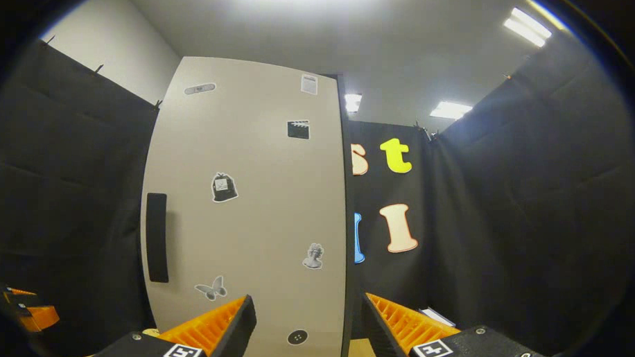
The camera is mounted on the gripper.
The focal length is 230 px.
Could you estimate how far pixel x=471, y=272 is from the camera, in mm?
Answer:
770 mm.
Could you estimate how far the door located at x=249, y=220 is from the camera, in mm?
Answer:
336 mm.
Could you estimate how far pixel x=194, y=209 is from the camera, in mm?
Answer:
308 mm.
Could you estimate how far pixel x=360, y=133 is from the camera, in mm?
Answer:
1457 mm.
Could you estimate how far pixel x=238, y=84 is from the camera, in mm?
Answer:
381 mm.
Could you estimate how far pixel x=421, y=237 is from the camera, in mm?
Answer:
1077 mm.
